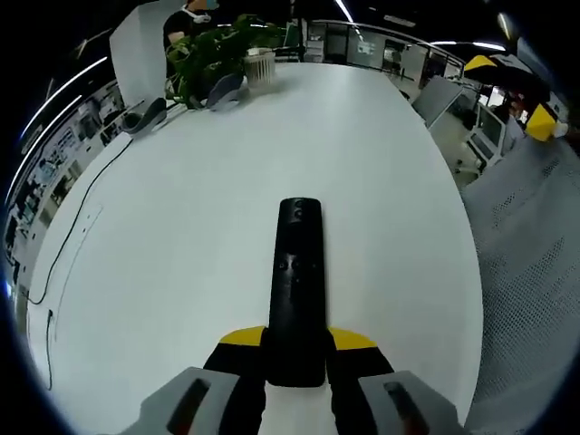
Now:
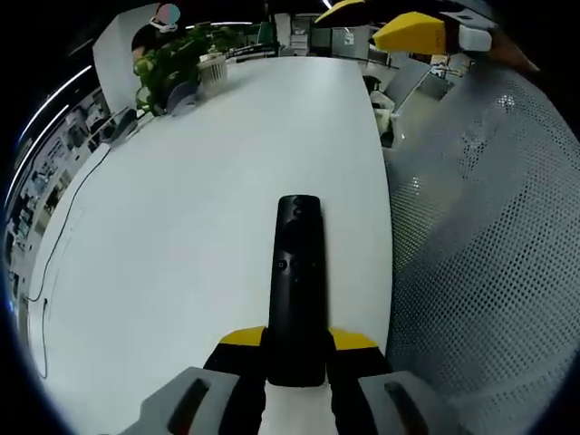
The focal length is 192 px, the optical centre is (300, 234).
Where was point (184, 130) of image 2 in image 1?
[238, 127]
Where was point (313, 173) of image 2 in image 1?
[417, 206]
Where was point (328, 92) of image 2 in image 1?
[386, 110]
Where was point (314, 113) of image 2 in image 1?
[388, 134]
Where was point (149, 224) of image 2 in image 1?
[224, 248]
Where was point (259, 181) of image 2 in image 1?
[372, 209]
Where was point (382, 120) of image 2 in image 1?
hidden
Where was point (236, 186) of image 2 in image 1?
[347, 211]
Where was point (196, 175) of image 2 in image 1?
[284, 188]
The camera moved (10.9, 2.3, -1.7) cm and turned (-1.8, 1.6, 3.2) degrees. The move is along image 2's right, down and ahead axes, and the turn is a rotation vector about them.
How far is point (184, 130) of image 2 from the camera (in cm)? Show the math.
Match in image 1: (238, 127)
Lens distortion: too large to triangulate
Estimated depth ≈ 29.7 cm
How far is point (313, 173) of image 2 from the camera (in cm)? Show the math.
Match in image 1: (417, 206)
Lens distortion: too large to triangulate
Estimated depth ≈ 20.4 cm
